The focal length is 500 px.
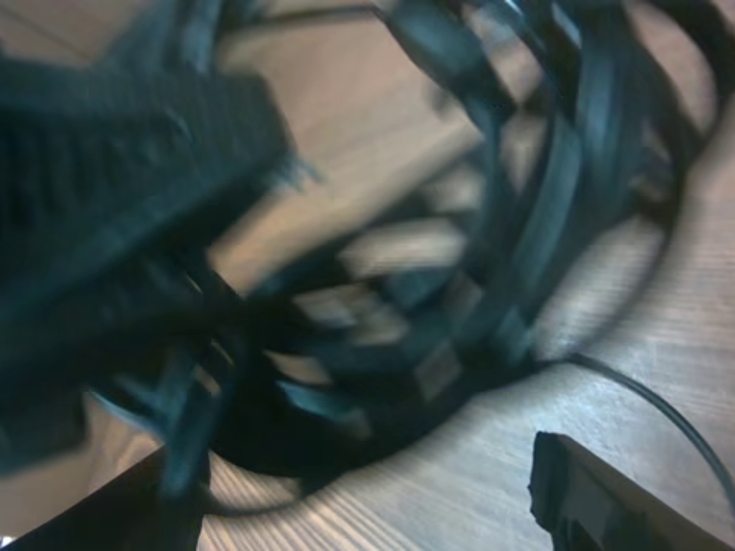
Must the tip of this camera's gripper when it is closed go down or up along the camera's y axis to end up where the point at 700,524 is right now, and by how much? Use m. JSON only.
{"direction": "down", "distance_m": 0.050}

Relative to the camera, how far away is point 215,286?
0.298 feet

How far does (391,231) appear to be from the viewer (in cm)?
35.6

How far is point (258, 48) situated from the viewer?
77.4cm

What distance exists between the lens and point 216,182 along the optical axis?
0.252 ft

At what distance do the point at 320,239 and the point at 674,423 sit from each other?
1.012 ft

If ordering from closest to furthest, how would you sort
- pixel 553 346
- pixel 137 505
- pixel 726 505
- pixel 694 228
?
pixel 137 505 → pixel 726 505 → pixel 694 228 → pixel 553 346

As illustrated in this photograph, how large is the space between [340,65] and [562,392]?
419mm

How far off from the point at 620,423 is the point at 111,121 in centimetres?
20.1

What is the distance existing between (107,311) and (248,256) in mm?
469

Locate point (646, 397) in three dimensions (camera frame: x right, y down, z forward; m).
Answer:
(0.109, 0.048, 0.191)

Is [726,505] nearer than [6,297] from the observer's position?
No

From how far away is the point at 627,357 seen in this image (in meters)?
0.20

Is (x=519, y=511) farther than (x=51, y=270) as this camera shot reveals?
Yes

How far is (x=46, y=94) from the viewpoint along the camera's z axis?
0.08 metres

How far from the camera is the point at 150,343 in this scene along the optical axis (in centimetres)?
8.6

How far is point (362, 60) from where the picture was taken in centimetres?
47.9

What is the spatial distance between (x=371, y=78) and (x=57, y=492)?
2.354 ft

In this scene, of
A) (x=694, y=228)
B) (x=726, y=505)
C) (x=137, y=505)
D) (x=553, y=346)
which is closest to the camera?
(x=137, y=505)

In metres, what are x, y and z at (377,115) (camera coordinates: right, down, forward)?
(0.009, -0.137, 0.424)

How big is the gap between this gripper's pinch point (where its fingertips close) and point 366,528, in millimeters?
217

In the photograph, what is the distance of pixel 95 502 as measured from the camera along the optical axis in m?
0.06

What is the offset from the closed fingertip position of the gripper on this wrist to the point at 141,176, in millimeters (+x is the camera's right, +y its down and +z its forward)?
(-36, -49, -20)

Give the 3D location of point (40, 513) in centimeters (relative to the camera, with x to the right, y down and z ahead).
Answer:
(-46.6, 34.0, 71.3)

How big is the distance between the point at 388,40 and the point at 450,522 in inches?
15.63

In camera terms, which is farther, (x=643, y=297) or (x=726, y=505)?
(x=643, y=297)

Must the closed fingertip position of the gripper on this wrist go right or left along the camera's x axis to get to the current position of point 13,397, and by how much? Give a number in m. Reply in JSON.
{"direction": "left", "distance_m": 0.059}
